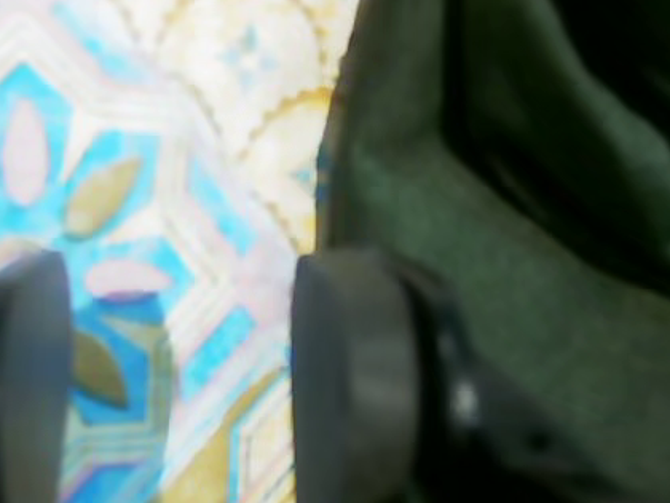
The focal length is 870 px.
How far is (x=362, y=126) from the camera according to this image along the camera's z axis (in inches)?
7.23

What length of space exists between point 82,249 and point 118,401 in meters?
0.031

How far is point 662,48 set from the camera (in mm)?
208

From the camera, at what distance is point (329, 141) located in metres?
0.186

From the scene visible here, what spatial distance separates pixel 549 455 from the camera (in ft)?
0.277

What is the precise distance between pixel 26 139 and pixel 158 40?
3.2 cm

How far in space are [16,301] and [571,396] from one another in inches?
5.47

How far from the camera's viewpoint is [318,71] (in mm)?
184

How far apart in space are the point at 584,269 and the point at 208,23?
0.099m

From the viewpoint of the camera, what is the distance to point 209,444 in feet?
0.577

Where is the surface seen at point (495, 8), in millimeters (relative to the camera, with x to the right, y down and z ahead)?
(31, -49, 191)

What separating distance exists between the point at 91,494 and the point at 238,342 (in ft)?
0.141

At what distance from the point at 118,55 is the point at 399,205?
0.065 m

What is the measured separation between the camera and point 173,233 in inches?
6.67

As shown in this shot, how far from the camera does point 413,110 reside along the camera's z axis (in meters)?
0.190

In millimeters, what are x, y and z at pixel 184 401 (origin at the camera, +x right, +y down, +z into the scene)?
(-31, 31, 173)

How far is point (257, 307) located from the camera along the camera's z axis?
180 millimetres

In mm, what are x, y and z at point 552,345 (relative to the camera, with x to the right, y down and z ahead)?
(47, 21, 198)
